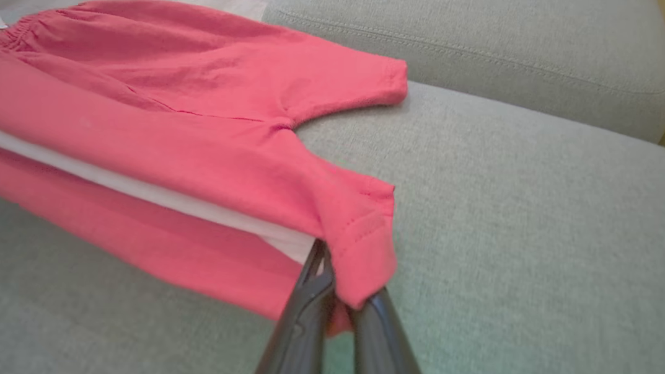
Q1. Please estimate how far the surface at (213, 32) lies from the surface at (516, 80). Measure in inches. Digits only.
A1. 13.0

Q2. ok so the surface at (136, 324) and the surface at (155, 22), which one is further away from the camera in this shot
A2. surface at (155, 22)

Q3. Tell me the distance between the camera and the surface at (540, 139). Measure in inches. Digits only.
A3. 9.2

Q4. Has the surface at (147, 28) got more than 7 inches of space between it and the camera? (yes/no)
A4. yes

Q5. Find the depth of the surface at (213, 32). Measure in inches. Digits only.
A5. 11.7

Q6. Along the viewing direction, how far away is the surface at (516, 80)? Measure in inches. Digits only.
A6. 14.0

